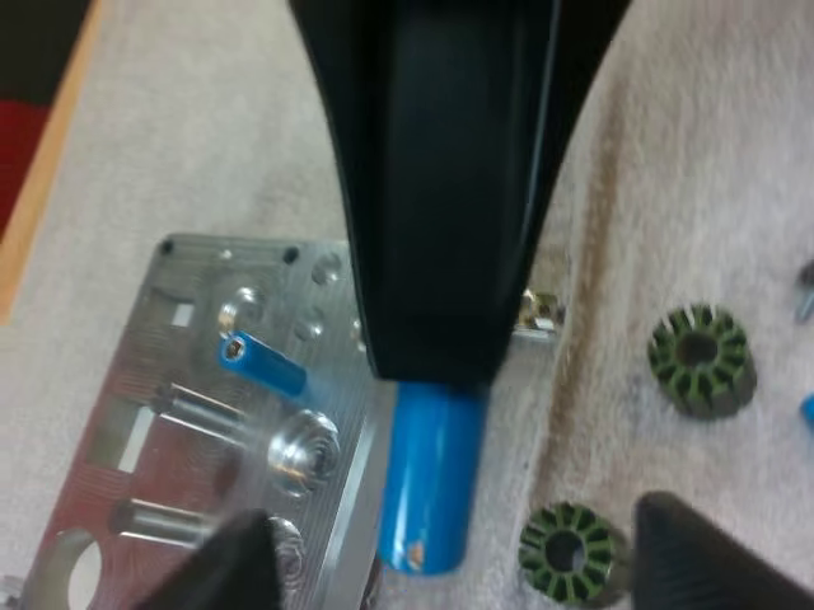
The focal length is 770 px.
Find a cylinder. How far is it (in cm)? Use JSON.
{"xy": [431, 488], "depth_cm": 13.9}
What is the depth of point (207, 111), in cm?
57.5
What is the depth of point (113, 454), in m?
0.41
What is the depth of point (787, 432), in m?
0.33
